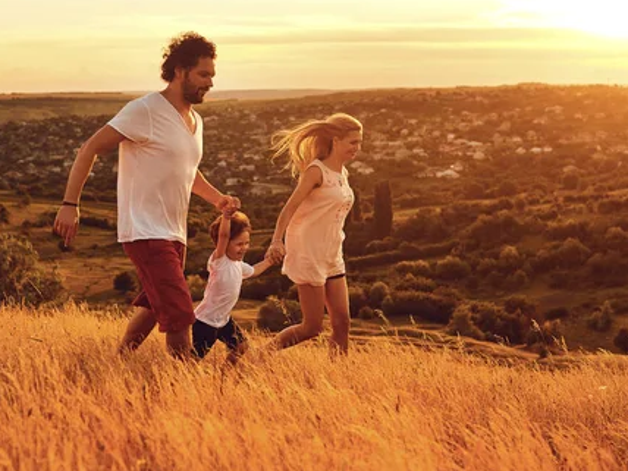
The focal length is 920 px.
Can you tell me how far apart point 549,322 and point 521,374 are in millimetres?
20689

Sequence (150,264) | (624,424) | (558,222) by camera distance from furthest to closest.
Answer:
(558,222) > (150,264) > (624,424)

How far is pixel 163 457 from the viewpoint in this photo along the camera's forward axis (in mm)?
3679

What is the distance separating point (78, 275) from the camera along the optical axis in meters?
36.3

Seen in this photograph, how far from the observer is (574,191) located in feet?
176

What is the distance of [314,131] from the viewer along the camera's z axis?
670 cm

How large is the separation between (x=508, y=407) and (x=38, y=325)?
414cm

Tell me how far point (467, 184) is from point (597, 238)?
26.2 m

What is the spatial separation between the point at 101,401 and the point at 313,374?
4.99 ft

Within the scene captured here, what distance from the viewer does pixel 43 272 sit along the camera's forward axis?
2502 cm

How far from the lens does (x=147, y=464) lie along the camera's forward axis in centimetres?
365

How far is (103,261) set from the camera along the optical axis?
3960 centimetres

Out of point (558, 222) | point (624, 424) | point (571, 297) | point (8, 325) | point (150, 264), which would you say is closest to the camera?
point (624, 424)

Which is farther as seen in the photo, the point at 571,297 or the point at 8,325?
the point at 571,297

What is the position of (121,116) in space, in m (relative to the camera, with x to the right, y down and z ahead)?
(-1.11, -0.68, 5.26)

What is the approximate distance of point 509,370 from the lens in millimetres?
7186

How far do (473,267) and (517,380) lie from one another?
30.2m

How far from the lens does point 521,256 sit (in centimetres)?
3569

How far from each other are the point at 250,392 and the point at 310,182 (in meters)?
2.19

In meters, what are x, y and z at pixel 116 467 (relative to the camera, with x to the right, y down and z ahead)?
(-0.78, 0.92, 3.65)

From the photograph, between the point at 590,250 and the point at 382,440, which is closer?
the point at 382,440

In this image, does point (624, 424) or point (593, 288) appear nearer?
point (624, 424)

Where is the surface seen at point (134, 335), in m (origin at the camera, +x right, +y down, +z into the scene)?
(-1.15, 0.64, 5.87)
